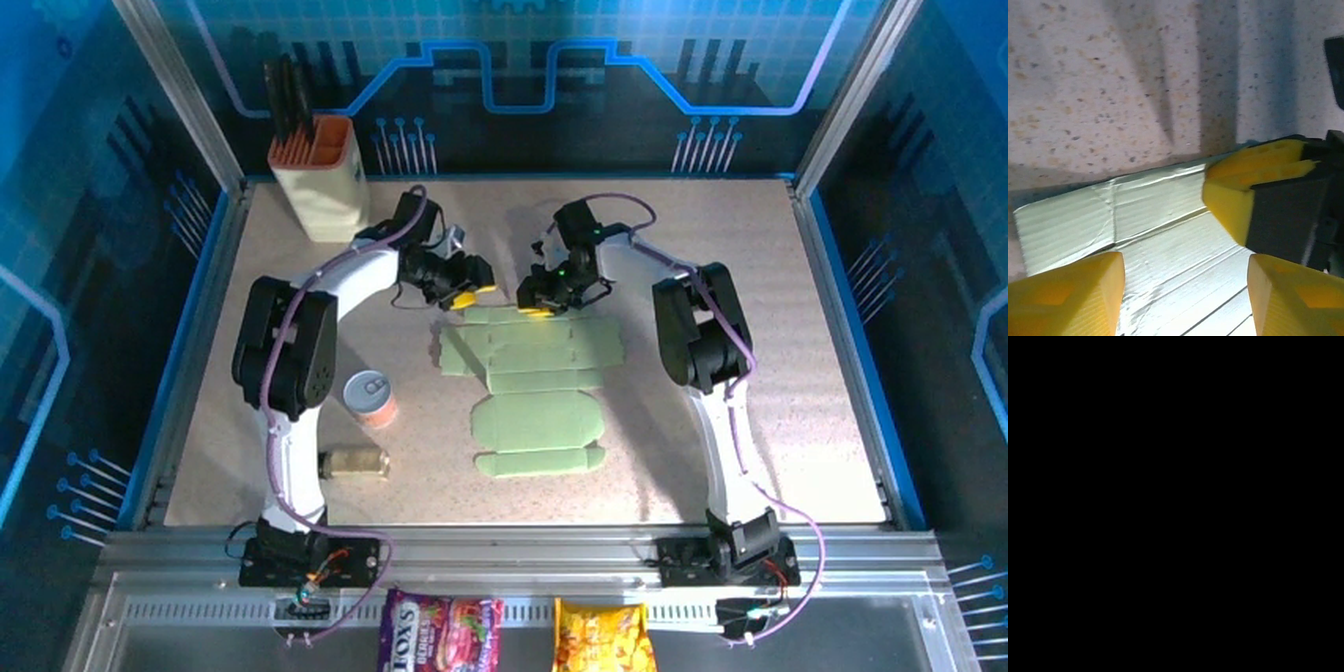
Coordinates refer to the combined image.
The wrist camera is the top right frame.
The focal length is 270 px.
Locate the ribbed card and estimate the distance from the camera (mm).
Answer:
(1147, 231), 162 mm

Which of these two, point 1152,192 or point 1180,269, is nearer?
point 1152,192

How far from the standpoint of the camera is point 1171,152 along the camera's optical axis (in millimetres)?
159

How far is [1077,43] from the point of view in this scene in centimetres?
11.1

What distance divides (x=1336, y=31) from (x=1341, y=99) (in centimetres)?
14.9

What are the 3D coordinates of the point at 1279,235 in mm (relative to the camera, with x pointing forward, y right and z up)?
(139, 53, -35)

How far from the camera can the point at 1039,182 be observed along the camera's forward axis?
0.116 meters

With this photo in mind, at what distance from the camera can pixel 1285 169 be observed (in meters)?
0.145

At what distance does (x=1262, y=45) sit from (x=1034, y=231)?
0.180 metres

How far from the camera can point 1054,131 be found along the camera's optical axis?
0.375ft

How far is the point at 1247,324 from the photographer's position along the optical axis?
11.20 inches

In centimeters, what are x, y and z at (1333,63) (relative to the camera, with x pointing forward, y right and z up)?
(14.6, 8.6, 5.7)

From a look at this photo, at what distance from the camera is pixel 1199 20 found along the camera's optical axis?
147 millimetres

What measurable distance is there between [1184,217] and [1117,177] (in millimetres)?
61

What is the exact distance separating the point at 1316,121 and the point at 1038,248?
0.267m

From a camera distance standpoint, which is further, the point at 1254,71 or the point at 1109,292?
the point at 1254,71

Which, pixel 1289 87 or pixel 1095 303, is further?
pixel 1289 87

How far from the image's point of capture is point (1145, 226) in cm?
16.0
